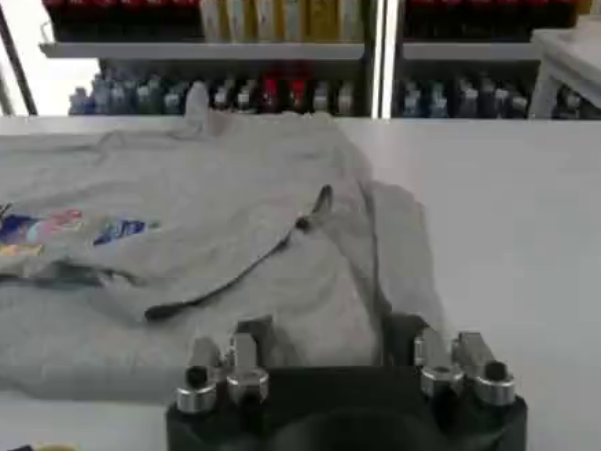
Please tell me the depth of point <83, 173> as seen from the camera.
A. 166.9 cm B. 43.1 cm C. 84.8 cm

B

I'd like the distance from the camera to point <424, 271>.
A. 28.9 cm B. 5.9 cm C. 10.0 cm D. 17.0 cm

A

Under 50 cm from the camera, the shirt at <151, 246>?
A. Yes B. No

A

What's the distance from my viewpoint to point <171, 123>?
A. 24.5 cm B. 36.5 cm C. 54.6 cm

C

Is the separation between point <561, 374> and the camera under 30 cm?
A. Yes B. No

A

Given point <383, 26> and point <35, 69>, return the one closer to the camera.
A. point <35, 69> B. point <383, 26>

B

